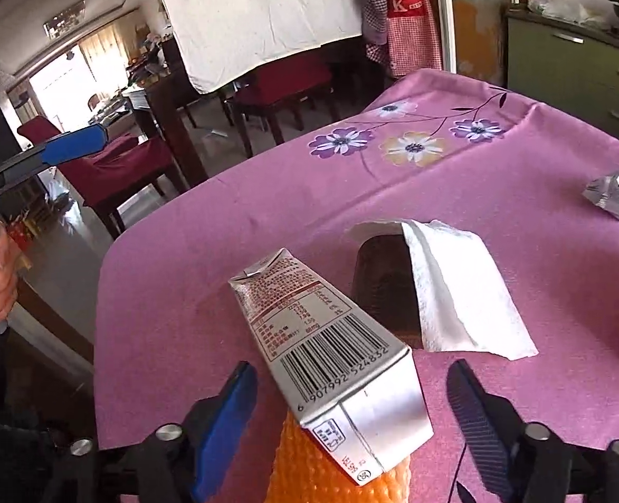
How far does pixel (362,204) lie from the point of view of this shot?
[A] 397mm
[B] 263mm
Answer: [B] 263mm
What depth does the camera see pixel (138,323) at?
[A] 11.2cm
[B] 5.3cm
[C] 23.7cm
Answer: [C] 23.7cm
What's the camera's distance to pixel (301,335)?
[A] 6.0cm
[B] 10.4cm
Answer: [B] 10.4cm
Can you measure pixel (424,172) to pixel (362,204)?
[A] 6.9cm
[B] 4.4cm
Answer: [A] 6.9cm
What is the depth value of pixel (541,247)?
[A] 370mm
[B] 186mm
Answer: [B] 186mm
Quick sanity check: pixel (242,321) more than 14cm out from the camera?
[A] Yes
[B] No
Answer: [A] Yes
